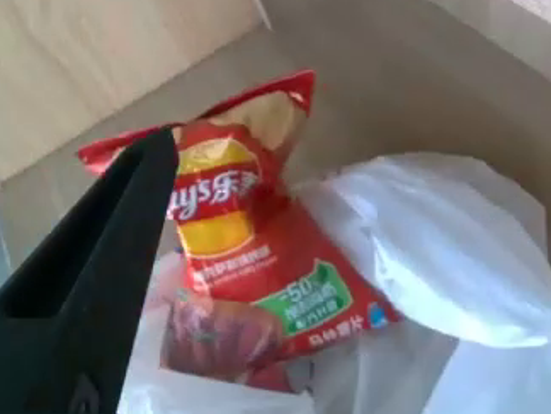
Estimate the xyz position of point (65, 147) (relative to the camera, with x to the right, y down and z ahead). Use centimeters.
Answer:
(-21.1, -6.2, 59.6)

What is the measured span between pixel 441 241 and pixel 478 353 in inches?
2.43

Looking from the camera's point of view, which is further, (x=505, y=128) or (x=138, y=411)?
(x=505, y=128)

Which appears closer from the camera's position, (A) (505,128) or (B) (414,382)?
(B) (414,382)

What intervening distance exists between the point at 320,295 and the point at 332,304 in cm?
1.0

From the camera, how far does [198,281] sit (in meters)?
0.34

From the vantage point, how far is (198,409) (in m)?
0.33

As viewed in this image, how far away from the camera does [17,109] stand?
22.22 inches

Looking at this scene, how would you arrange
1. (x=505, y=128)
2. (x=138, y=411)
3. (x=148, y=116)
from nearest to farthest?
(x=138, y=411), (x=505, y=128), (x=148, y=116)

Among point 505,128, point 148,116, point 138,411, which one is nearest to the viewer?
point 138,411

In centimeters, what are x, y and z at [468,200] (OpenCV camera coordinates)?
(11.7, -0.4, 32.8)

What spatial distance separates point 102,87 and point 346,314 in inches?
14.40

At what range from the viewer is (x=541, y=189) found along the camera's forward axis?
0.41 m

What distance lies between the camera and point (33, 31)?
1.708ft

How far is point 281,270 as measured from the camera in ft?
1.13

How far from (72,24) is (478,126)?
1.246 feet

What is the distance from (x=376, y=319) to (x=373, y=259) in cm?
4.4

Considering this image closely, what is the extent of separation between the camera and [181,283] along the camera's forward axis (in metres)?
0.35

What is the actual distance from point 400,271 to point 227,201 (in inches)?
4.29

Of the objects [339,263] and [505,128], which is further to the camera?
[505,128]

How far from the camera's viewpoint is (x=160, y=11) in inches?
21.85

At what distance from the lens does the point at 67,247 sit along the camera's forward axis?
88 mm

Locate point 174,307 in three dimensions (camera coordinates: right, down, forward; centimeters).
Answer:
(-6.0, 6.1, 35.7)
